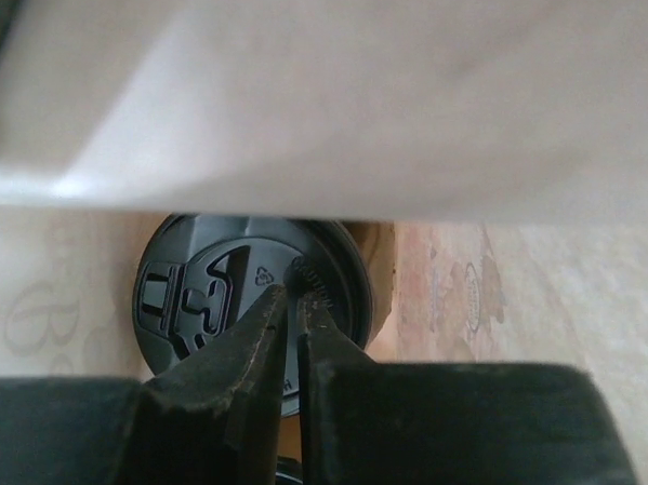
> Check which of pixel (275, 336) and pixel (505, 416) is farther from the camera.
Pixel (275, 336) is further away.
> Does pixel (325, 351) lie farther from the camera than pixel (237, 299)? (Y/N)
N
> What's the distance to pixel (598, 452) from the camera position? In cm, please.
The depth is 3.2 centimetres.
